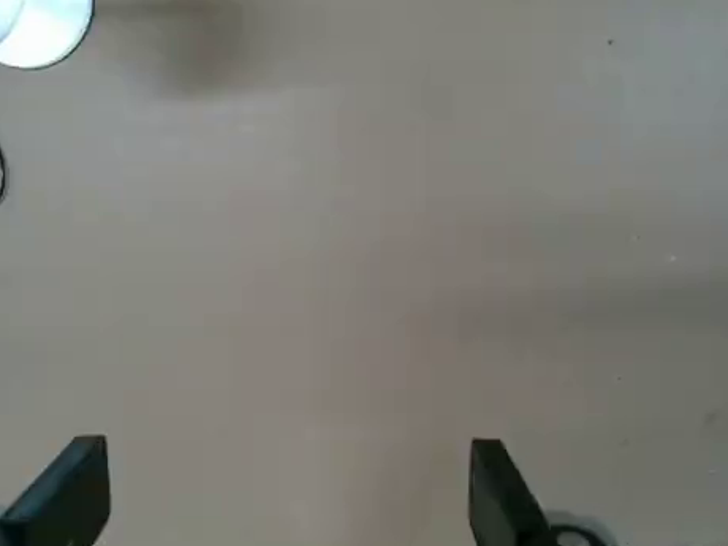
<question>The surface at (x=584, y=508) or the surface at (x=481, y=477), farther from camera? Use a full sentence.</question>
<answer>From the camera's viewpoint, the farther of the surface at (x=584, y=508) and the surface at (x=481, y=477) is the surface at (x=584, y=508).</answer>
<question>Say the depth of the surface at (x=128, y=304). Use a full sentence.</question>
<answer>Relative to the camera, the surface at (x=128, y=304) sits at a depth of 0.640 meters.</answer>
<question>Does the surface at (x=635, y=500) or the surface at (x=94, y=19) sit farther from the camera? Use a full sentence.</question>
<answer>From the camera's viewpoint, the farther of the surface at (x=635, y=500) and the surface at (x=94, y=19) is the surface at (x=635, y=500).</answer>
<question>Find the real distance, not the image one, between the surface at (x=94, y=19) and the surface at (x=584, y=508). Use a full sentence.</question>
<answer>The surface at (x=94, y=19) and the surface at (x=584, y=508) sit about 0.720 meters from each other.</answer>
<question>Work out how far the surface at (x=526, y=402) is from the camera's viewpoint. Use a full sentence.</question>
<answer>The camera is separated from the surface at (x=526, y=402) by 0.657 meters.</answer>
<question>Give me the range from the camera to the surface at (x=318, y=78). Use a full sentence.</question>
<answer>The depth at the surface at (x=318, y=78) is 0.598 meters.</answer>
